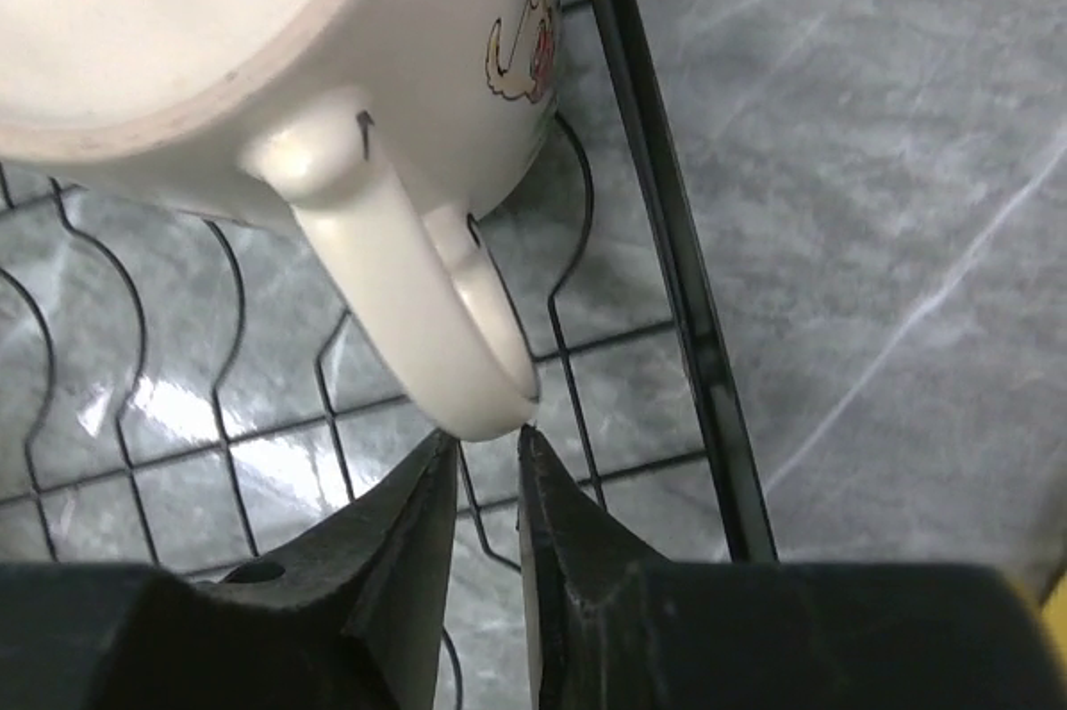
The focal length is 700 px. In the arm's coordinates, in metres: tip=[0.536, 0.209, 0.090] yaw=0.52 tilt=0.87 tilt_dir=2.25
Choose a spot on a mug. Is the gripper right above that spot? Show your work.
Mug: pixel (343, 90)
Where the gripper would land: (535, 415)
Gap right in the image ≈ -0.004 m
Gap up in the image ≈ 0.054 m
Image right, in the arm's axes = (cos(yaw), sin(yaw)) = (cos(0.52), sin(0.52)) = (0.868, 0.497)
Image up, in the arm's axes = (-sin(yaw), cos(yaw)) = (-0.497, 0.868)
Move = gap right × image right + gap up × image up = -0.004 × (0.868, 0.497) + 0.054 × (-0.497, 0.868) = (-0.030, 0.045) m
New position = tip + move = (0.536, 0.209) + (-0.030, 0.045) = (0.506, 0.254) m
Distance to move = √((-0.030)² + 0.045²) = 0.054 m
Lined up (within 0.02 m)? 0.054 ≥ 0.02, so no
